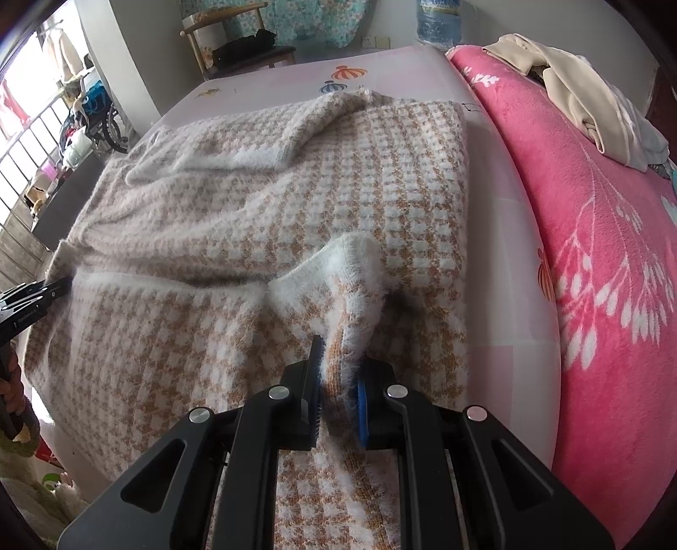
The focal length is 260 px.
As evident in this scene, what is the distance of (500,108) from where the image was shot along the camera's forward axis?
223 millimetres

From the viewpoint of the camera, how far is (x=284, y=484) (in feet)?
0.323

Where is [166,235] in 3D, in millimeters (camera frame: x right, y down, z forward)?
(-115, -31, 149)

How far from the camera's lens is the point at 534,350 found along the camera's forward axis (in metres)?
0.113

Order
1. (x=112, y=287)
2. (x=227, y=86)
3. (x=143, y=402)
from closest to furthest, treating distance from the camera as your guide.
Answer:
(x=143, y=402) < (x=112, y=287) < (x=227, y=86)

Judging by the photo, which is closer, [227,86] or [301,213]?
[301,213]

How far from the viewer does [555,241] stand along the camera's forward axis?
149mm

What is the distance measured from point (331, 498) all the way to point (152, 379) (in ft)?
0.392

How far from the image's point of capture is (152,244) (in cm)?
14.2

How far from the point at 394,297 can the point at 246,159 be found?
15.6 centimetres

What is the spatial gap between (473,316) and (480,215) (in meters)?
0.072

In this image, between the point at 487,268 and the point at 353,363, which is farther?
the point at 487,268

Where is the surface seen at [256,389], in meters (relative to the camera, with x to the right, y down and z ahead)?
(-0.040, 0.055, 0.120)

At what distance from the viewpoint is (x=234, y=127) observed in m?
0.208

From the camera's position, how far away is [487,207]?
0.155 meters

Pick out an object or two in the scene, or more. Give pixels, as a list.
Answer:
- bright pink blanket (592, 237)

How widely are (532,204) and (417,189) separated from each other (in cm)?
12.6

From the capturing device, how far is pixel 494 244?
142 mm
